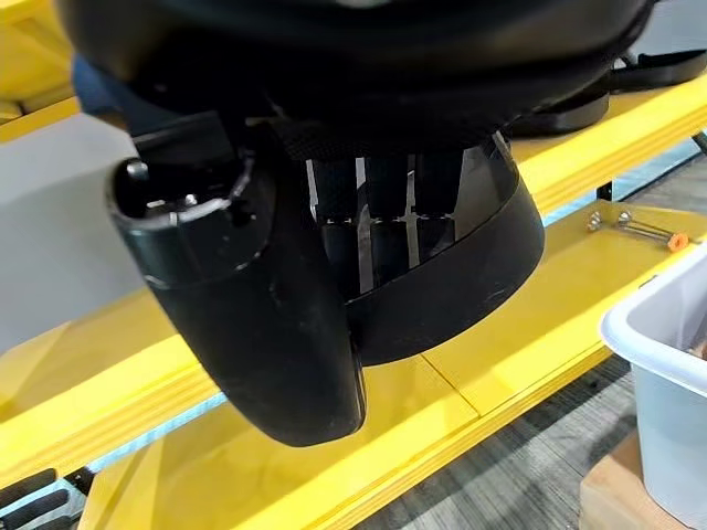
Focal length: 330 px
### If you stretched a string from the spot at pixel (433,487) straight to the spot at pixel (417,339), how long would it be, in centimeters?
65.3 cm

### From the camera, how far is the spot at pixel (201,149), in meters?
0.057 m

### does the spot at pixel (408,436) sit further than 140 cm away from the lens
No

